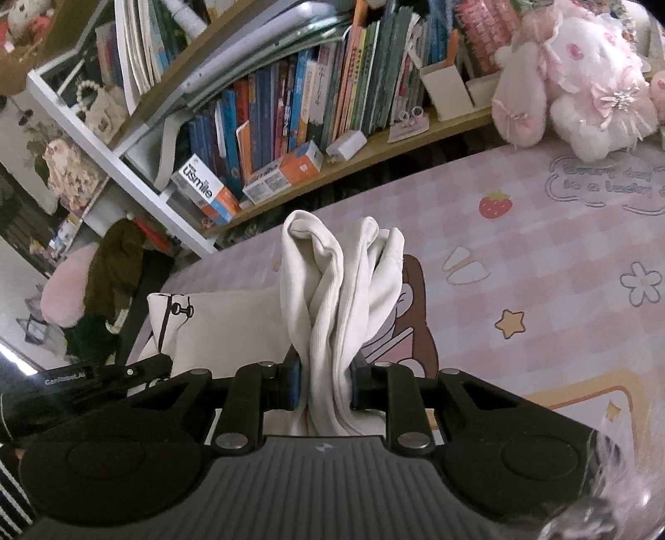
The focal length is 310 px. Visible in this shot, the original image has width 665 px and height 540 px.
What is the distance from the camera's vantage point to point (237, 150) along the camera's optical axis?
0.536 meters

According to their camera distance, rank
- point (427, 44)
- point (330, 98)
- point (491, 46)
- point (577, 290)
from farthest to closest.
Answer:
point (330, 98), point (427, 44), point (491, 46), point (577, 290)

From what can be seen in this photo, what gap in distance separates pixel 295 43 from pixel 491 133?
0.969 feet

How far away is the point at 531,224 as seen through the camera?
0.246m

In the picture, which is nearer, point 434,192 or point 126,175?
point 434,192

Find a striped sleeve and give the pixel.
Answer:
(12, 498)

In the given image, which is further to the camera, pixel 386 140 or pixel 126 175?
pixel 126 175

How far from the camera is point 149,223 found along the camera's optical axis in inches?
26.97

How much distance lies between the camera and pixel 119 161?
1.625 feet

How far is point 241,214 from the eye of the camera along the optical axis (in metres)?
0.574

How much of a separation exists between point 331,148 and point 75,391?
17.86 inches

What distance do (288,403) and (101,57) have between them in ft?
2.121

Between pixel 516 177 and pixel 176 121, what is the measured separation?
556 millimetres

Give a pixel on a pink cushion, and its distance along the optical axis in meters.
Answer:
(83,282), 0.702 meters

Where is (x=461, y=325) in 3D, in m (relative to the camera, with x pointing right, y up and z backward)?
(0.116, -0.040, -0.238)

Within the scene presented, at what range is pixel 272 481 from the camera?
0.147 ft

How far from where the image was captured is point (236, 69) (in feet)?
1.204

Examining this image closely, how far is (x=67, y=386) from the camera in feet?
0.540

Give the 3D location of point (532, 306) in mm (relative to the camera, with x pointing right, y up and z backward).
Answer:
(168, -24, -205)
